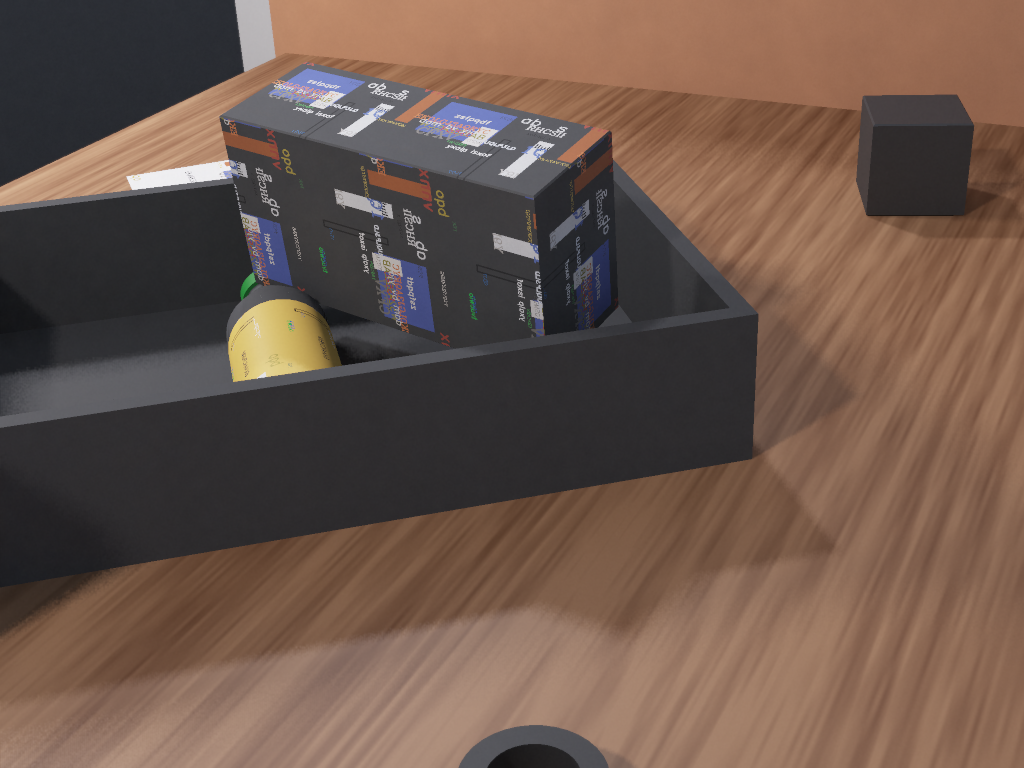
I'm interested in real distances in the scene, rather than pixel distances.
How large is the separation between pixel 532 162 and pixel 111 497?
0.232 metres

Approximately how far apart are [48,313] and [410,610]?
35.1cm

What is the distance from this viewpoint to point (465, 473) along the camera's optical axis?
0.636 meters

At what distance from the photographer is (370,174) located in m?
0.667

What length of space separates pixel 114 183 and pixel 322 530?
499 mm

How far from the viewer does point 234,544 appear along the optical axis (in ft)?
2.046

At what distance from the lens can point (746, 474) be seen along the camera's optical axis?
65.9cm

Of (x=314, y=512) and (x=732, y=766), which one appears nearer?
(x=732, y=766)

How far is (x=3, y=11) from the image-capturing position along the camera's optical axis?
18.032ft

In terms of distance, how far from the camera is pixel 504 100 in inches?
46.11

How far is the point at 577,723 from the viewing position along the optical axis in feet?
1.698

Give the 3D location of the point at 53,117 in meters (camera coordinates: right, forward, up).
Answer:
(-1.364, 4.285, 0.793)

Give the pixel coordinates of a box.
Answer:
(425, 207)

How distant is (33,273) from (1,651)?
29.8 cm

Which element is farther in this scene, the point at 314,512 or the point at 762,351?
the point at 762,351

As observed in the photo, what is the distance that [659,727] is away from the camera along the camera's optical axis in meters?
0.514

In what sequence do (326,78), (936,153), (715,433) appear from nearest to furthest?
(715,433) < (326,78) < (936,153)

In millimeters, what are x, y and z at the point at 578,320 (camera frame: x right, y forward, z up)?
(32, 687, 30)
